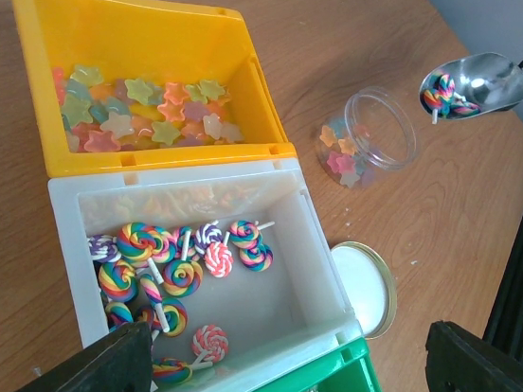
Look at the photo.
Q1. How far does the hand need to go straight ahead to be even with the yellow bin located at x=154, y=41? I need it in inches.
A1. Estimated 8.4 in.

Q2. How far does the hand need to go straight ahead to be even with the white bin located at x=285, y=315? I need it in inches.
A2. Estimated 6.0 in.

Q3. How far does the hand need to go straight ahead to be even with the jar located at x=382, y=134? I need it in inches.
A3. Estimated 14.4 in.

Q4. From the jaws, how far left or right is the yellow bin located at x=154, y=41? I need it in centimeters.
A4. Just about 9.5 cm left.

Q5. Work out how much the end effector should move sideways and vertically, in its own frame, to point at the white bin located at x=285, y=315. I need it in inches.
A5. Shift 0.1 in left and 4.7 in down.

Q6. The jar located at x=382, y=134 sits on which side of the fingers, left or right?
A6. Right, no doubt.

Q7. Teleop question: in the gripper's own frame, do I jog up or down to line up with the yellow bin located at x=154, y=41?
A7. The gripper should go up.

